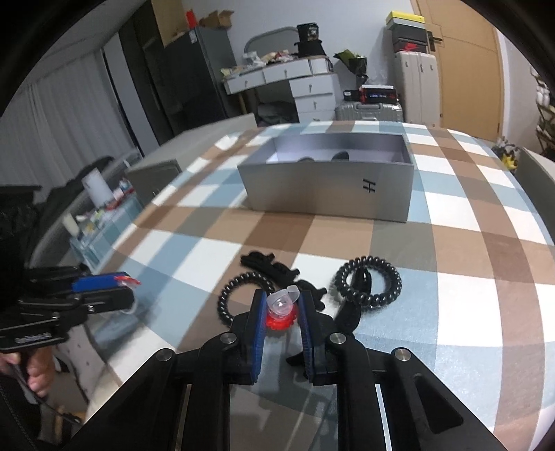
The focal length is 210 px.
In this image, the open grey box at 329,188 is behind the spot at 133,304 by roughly 6.7cm.
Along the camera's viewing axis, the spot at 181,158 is 45.5cm out.
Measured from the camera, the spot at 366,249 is 18.1cm away.
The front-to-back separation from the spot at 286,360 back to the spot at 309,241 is 8.2cm.
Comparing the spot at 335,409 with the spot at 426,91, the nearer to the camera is the spot at 335,409.
